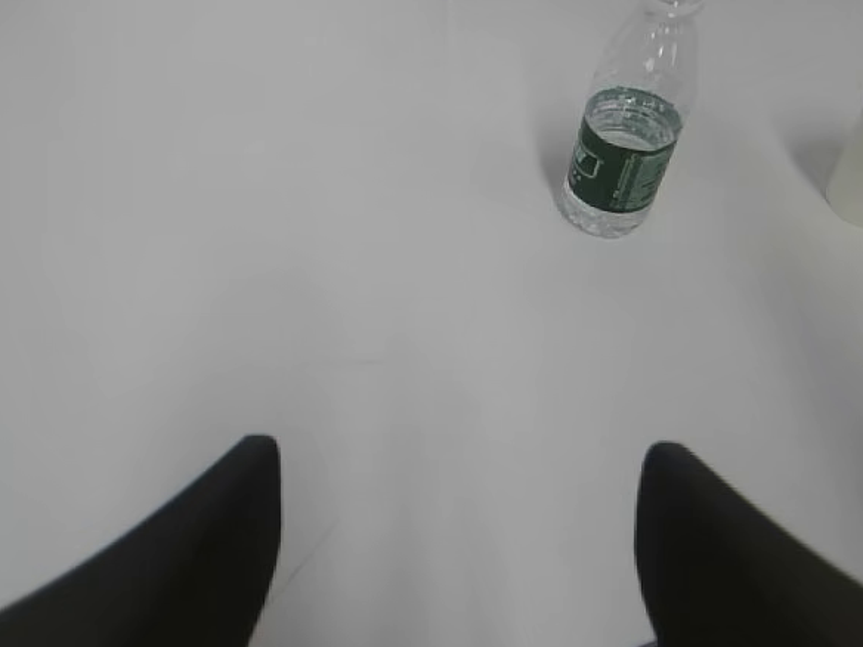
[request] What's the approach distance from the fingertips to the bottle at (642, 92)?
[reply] Estimated 30.9 cm.
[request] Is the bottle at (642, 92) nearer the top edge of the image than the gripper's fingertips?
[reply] Yes.
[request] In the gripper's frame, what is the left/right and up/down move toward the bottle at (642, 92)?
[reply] That's 9.6 cm to the right and 3.2 cm up.
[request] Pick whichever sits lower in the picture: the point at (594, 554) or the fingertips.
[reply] The point at (594, 554) is lower in the picture.
